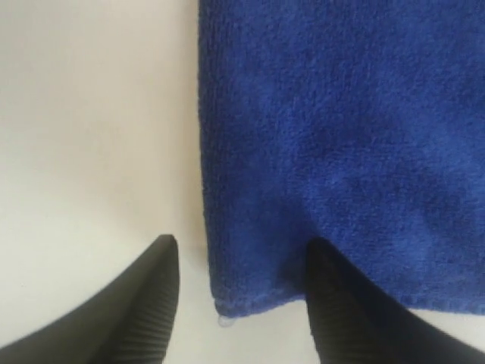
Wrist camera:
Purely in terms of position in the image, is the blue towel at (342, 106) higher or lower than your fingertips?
higher
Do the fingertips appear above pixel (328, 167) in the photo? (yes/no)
no
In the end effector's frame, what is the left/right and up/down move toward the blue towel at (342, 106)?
right: 31 mm / up: 50 mm
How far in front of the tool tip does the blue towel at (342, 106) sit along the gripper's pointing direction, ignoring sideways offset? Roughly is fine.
approx. 8 mm
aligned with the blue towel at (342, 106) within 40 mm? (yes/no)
no
